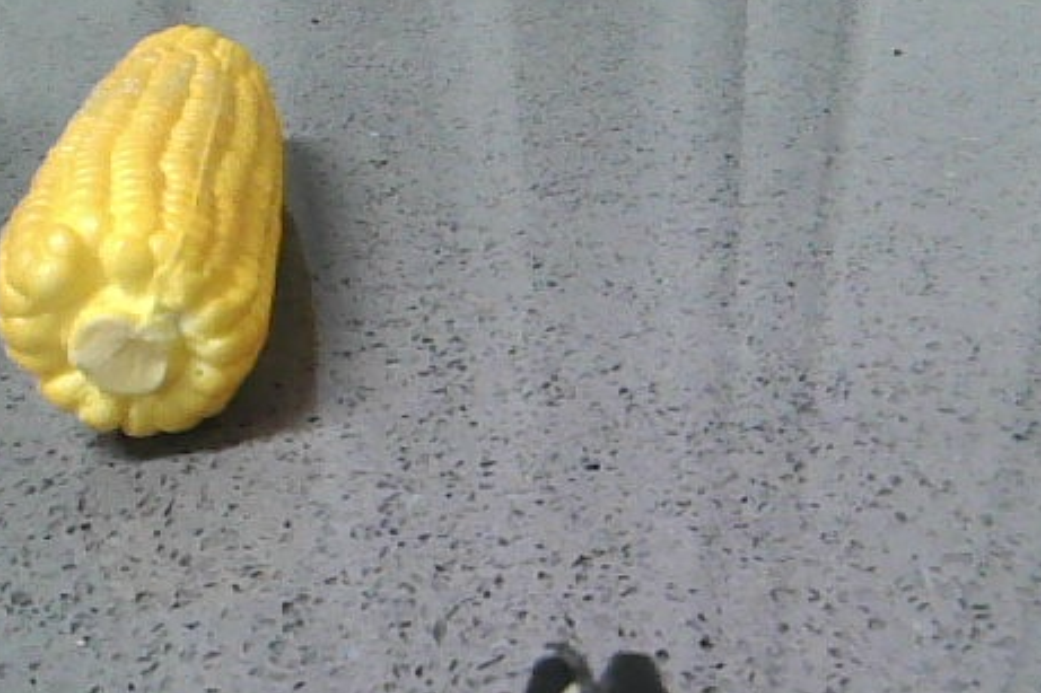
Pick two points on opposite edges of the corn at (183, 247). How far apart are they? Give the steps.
Physical span ~ 5.3 cm
Endpoints: (43, 161), (273, 303)
Span in pixels = sqrt((273 - 43)**2 + (303 - 161)**2) = 270 px
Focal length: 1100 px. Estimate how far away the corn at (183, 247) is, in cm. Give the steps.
Distance = focal length * physical span / span in pixels = 1100 * 5.3 / 270 = 21.6 cm
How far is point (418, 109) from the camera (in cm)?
37.3
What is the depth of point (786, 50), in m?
0.414
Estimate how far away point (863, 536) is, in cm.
19.9
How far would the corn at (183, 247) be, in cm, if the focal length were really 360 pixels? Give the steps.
Distance = focal length * physical span / span in pixels = 360 * 5.3 / 270 = 7.1 cm
